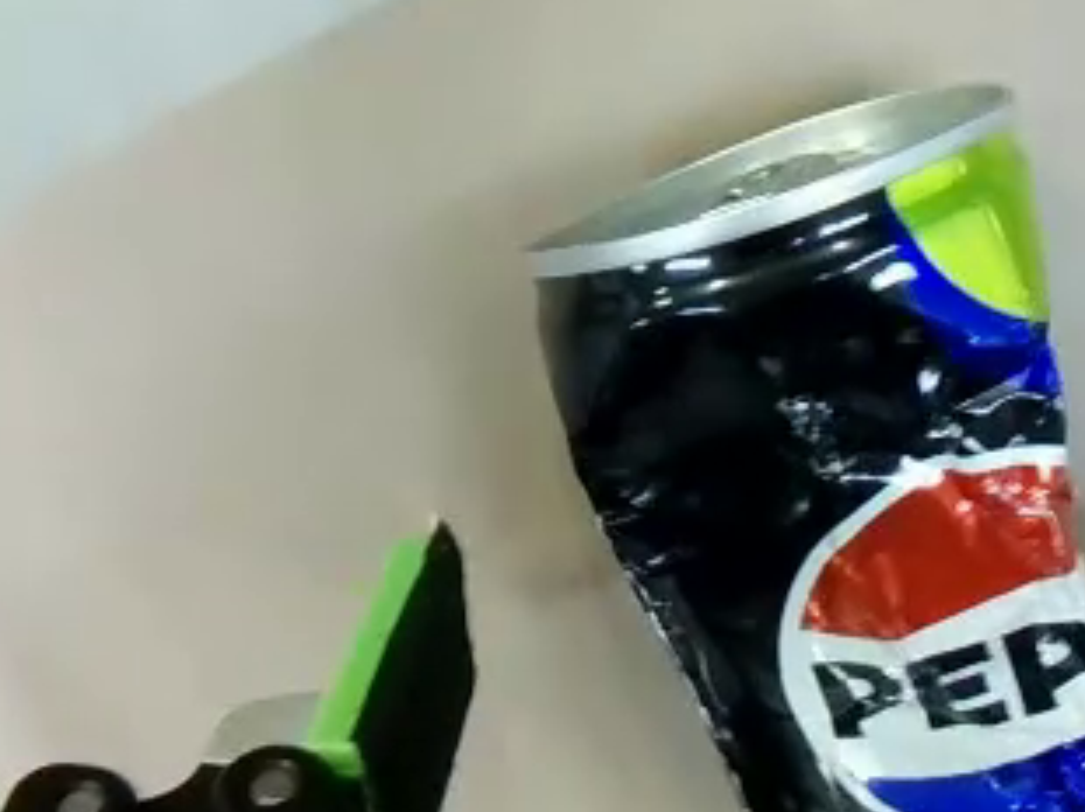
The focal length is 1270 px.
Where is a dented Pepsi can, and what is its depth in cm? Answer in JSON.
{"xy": [796, 337], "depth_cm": 11.2}
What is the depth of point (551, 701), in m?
0.168
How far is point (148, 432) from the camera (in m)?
0.162
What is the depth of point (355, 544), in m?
0.164
